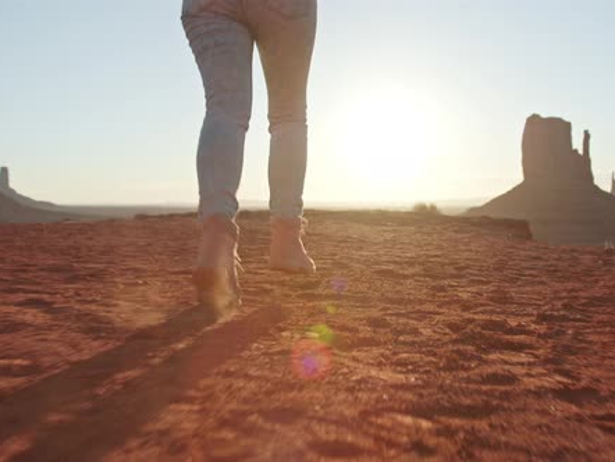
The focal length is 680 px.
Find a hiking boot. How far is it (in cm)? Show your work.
Pixel: (217, 266)
Edge pixels: (217, 217), (219, 315)
Apparent size = √((219 - 217)² + (315 - 217)²) = 98 px
Physical size ≈ 26.0 cm
Distance from the camera = focal length · physical size / apparent size = 680 · 26.0 / 98 = 180.4 cm
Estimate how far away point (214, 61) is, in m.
1.926
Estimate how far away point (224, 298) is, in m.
1.837
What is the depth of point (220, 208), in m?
1.833
